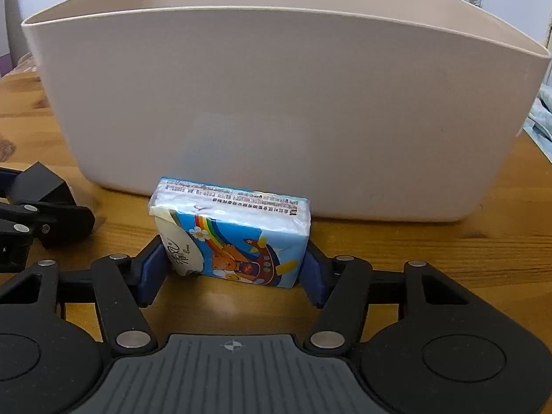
Any idea how wide the colourful tissue pack at 246,236 is? Use millimetres. Roughly is fine. about 56 mm
